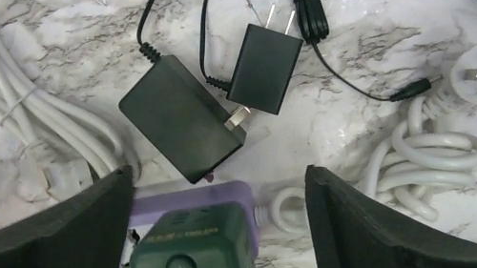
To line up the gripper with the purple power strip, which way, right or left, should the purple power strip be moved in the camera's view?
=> right
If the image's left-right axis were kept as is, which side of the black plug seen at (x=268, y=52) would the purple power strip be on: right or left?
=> left
